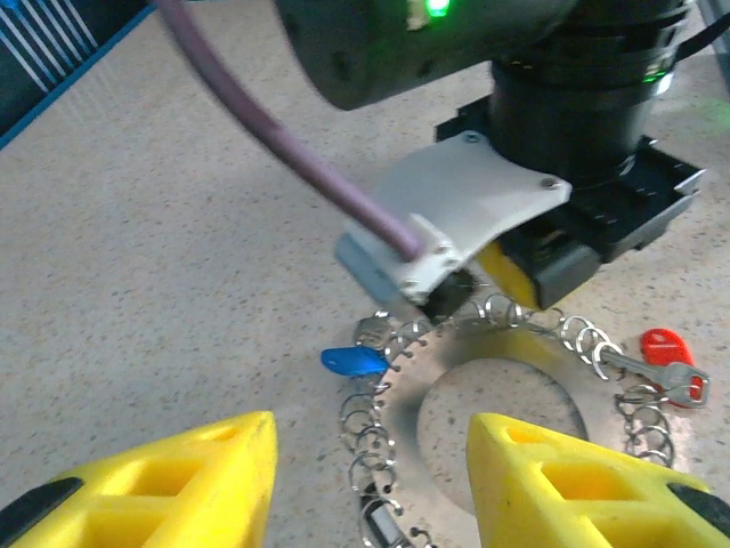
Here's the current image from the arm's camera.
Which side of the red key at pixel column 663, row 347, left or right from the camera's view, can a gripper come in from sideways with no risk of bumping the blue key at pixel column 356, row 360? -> right
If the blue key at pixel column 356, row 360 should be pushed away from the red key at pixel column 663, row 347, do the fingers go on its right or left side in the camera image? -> right
